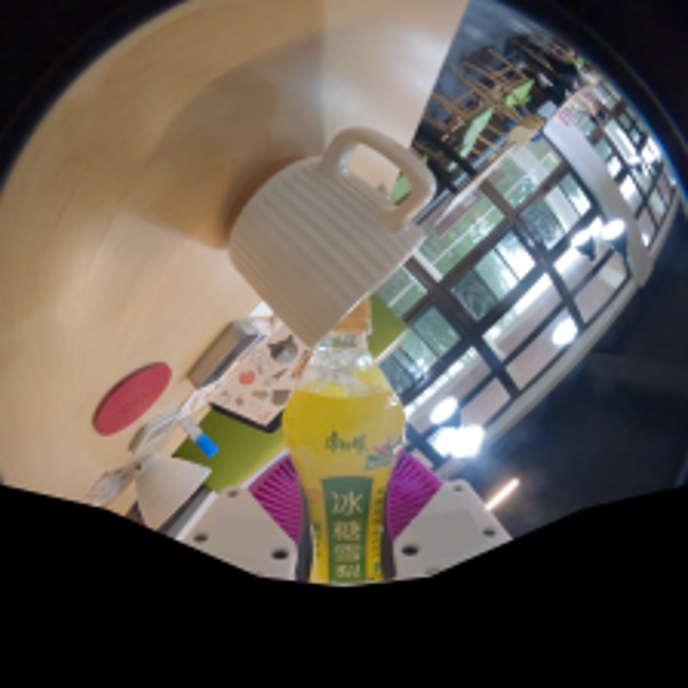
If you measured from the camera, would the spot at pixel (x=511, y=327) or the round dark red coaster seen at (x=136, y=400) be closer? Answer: the round dark red coaster seen at (x=136, y=400)
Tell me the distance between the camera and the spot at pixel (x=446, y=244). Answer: 2.70 m
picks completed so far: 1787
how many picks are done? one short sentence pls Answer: 1787 picks have been completed so far.
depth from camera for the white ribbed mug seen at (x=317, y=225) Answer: 0.11 m
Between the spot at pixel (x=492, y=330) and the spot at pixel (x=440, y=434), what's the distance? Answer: 1.38 m
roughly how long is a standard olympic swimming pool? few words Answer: 50 metres
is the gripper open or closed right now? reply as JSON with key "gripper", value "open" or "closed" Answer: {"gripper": "closed"}
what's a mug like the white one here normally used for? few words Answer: Drinking hot drinks
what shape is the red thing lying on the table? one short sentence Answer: It's a flat round disc.
